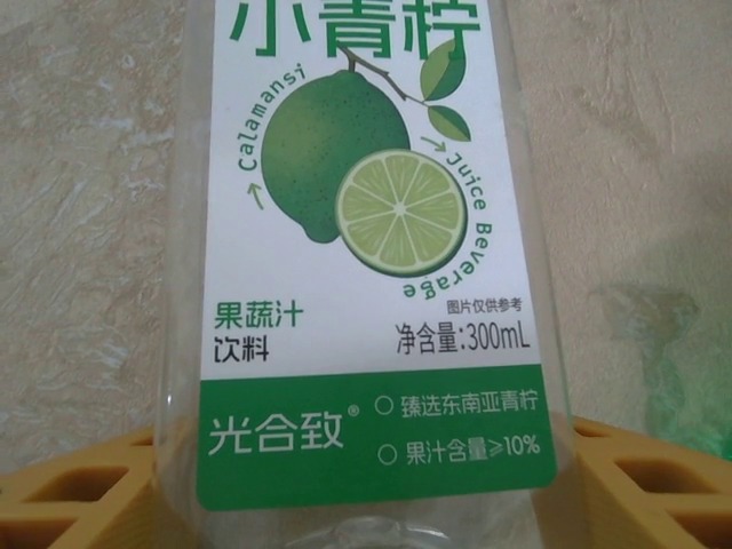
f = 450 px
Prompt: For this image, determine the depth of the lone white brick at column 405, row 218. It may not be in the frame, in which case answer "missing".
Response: missing

